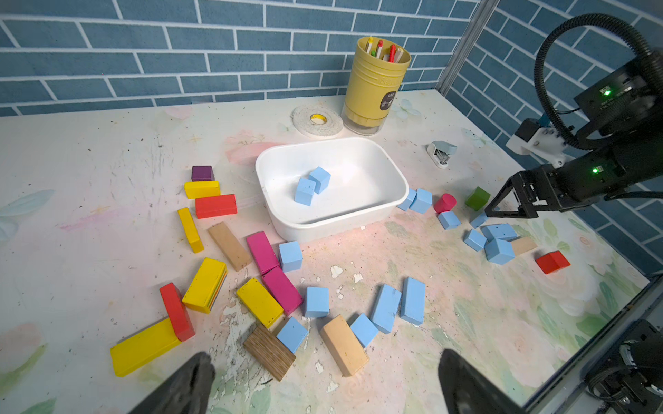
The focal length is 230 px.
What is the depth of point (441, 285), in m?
0.378
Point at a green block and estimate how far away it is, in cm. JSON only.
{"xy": [480, 197], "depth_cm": 47.8}
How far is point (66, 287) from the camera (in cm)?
27.9
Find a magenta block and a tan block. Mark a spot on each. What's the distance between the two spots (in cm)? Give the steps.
Magenta block: pixel (277, 282), depth ~ 31.6 cm
Tan block: pixel (342, 342), depth ~ 27.7 cm
Offset across the image ~ 10.3 cm
Depth offset = 31.6 - 27.7 = 3.9 cm
Total distance = sqrt(offset across the image**2 + depth offset**2) = sqrt(10.3**2 + 3.9**2) = 11.0 cm
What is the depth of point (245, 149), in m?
0.461
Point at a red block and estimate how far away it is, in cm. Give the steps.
Pixel: (176, 309)
Edge pixels: (166, 284), (187, 338)
Size in pixels = sqrt((187 - 166)**2 + (338 - 284)**2) = 58 px
Real size ~ 6.4 cm
Distance = focal length * real size / size in pixels = 230 * 6.4 / 58 = 25.4 cm
